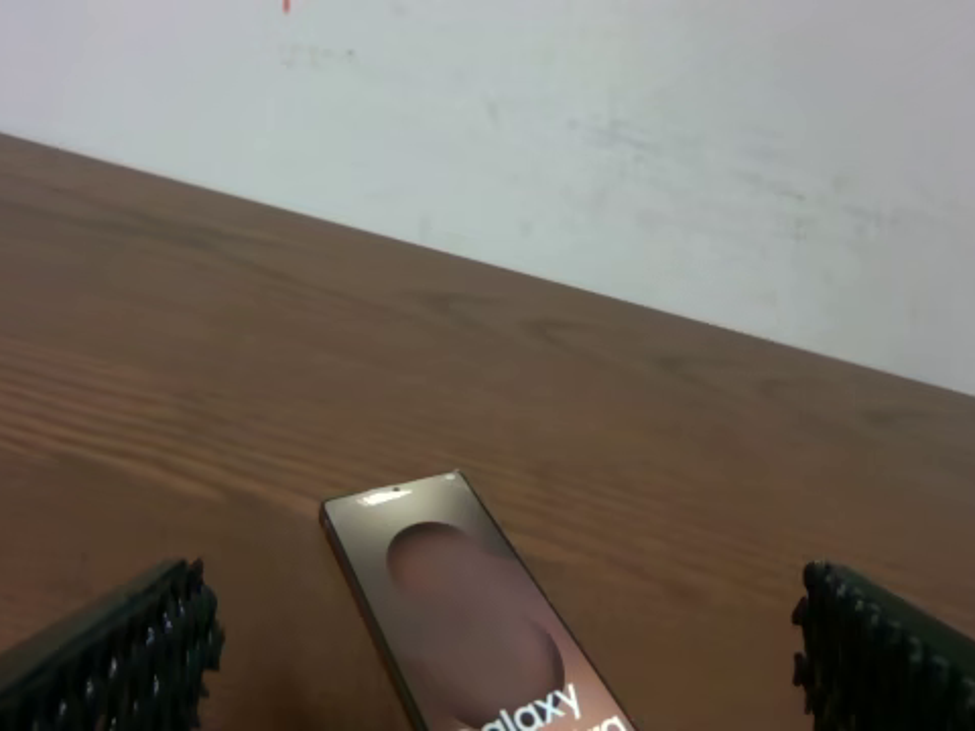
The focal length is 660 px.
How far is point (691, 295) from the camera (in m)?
0.630
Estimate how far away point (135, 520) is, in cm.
28.0
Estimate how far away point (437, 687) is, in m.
0.255
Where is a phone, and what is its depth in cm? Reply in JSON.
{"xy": [484, 658], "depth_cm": 26.4}
